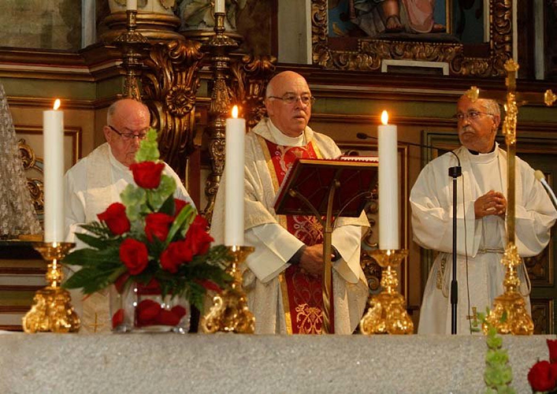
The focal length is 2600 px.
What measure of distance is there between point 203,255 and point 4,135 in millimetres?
8575

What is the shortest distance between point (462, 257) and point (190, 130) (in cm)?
188

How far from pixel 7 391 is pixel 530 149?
12.6 metres

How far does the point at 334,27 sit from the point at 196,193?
10.4 ft

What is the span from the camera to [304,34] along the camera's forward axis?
18312 millimetres

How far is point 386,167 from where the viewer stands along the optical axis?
7715mm

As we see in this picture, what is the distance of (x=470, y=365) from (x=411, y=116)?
11291mm

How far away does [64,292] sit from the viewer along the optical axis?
23.9 ft

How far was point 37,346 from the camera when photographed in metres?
6.66

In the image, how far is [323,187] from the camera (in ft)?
35.9

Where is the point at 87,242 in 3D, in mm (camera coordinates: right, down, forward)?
(-526, 125, 7156)

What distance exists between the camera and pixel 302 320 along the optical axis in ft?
42.4

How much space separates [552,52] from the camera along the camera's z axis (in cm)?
1934

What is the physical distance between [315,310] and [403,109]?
19.1 feet

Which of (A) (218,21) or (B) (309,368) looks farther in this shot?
(A) (218,21)

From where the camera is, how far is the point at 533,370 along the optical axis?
5922 millimetres

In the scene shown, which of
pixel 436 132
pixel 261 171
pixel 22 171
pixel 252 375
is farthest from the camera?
pixel 436 132

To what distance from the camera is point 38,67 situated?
16.8 meters

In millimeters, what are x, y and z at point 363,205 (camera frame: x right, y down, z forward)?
(382, 39, 11672)

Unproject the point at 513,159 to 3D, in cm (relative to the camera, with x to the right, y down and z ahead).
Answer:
(76, -12, 834)

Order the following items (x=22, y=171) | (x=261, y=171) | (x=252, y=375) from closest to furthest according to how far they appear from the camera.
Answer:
(x=252, y=375)
(x=261, y=171)
(x=22, y=171)

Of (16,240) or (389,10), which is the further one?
(389,10)

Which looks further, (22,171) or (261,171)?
(22,171)
